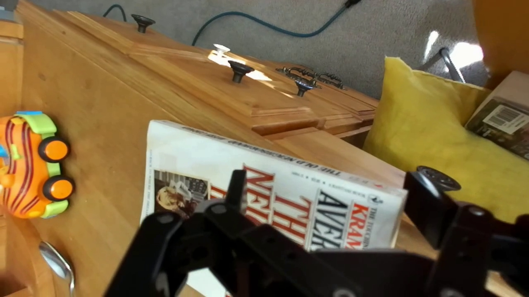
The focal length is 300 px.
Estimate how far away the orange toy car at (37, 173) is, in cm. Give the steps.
True size ≈ 11.8 cm
Opposite edges: (37, 111), (37, 218)
Apparent size = 218 − 111 = 107 px
Depth = focal length × true size ÷ apparent size = 300 × 11.8 ÷ 107 = 33.1 cm
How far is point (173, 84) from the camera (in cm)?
26.1
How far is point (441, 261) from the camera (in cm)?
8.0
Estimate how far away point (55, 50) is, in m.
0.334
